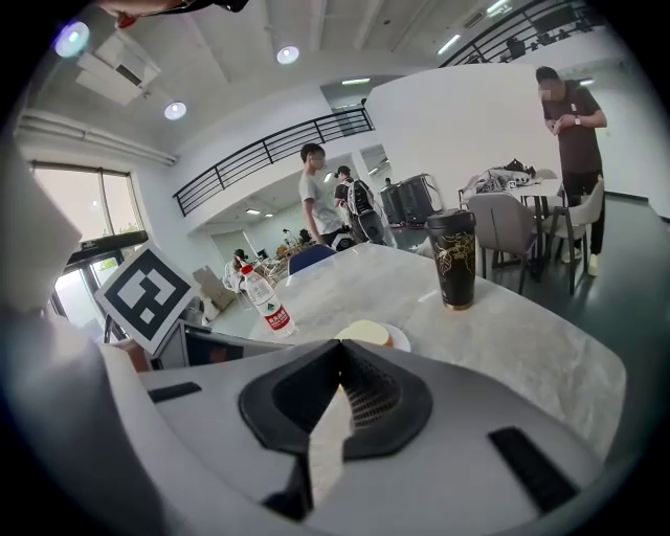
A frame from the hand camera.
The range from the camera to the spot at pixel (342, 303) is 0.47 m.
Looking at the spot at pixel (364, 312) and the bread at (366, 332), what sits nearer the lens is the bread at (366, 332).
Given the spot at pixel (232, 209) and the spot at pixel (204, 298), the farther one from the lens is the spot at pixel (232, 209).
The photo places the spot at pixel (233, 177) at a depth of 3.20 m.
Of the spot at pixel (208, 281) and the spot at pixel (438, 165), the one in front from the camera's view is the spot at pixel (438, 165).
